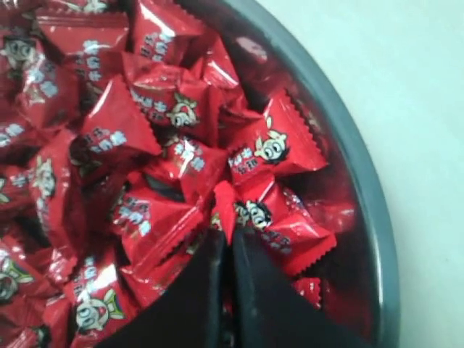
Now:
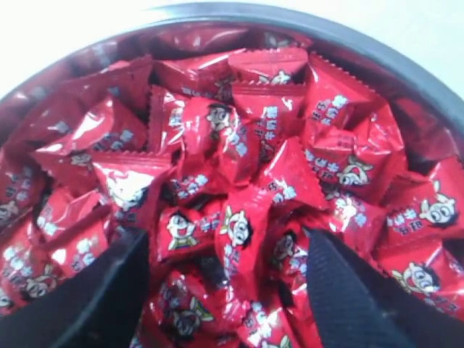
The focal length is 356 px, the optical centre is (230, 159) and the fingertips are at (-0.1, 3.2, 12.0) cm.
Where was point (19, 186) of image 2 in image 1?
out of view
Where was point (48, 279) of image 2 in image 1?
out of view
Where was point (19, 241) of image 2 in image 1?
out of view
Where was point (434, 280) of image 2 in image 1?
[266, 215]
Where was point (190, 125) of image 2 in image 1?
out of view
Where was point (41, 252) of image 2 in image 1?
out of view
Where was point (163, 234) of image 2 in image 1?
out of view
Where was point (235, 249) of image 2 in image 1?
[45, 202]
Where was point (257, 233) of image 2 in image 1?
[60, 181]
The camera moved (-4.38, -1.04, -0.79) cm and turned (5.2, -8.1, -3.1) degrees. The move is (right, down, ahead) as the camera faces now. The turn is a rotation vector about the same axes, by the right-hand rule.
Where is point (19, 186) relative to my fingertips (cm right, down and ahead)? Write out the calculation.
Same point in image 1: out of view, so can't triangulate
Estimated depth ≈ 13.9 cm
Right of the camera = (x − centre x) × depth / focal length = (19 − 230) × 13.9 / 356 = -8.2 cm
Down from the camera = (y − centre y) × depth / focal length = (186 − 159) × 13.9 / 356 = 1.1 cm
Offset = (right, down, depth) − fingertips = (-8.2, 1.1, 13.9) − (-0.1, 3.2, 12.0) = (-8.1, -2.1, 1.9) cm
Would closing now pinch that exact spot? no
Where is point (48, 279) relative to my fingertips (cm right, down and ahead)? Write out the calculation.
Same point in image 1: out of view, so can't triangulate
Estimated depth ≈ 13.9 cm
Right of the camera = (x − centre x) × depth / focal length = (48 − 230) × 13.9 / 356 = -7.1 cm
Down from the camera = (y − centre y) × depth / focal length = (279 − 159) × 13.9 / 356 = 4.7 cm
Offset = (right, down, depth) − fingertips = (-7.1, 4.7, 13.9) − (-0.1, 3.2, 12.0) = (-7.0, 1.5, 1.9) cm
Would closing now pinch that exact spot? no
